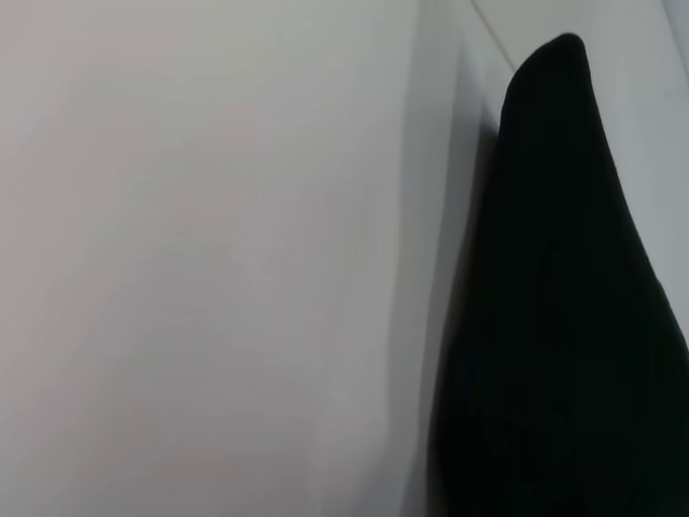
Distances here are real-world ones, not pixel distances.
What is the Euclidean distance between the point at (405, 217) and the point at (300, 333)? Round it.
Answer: 7 cm
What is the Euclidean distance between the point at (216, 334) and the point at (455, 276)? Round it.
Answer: 13 cm
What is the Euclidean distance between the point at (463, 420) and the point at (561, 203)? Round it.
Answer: 9 cm
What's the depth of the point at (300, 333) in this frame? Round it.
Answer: 17 cm
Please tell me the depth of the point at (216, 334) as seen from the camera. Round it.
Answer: 15 cm
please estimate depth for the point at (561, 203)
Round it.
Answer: 25 cm
